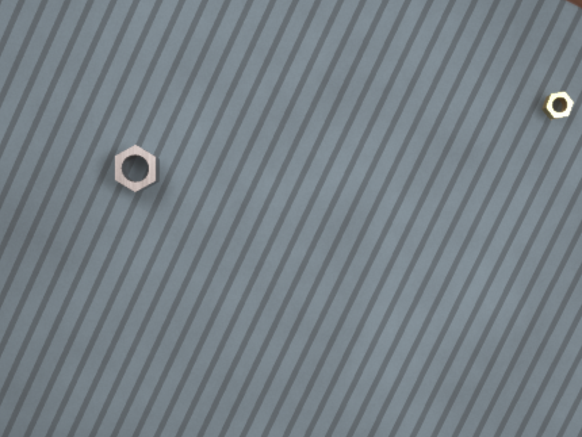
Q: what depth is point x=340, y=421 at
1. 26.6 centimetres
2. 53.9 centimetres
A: 1
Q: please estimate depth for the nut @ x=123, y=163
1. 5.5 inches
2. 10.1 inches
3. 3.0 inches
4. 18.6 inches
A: 2
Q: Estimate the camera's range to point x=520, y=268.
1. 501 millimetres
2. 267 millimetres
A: 2
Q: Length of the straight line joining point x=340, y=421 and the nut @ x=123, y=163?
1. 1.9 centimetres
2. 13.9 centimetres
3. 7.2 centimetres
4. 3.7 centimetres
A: 2
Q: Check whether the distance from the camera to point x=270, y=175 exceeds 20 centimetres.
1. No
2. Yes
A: 2
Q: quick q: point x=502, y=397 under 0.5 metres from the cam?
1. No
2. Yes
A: 2
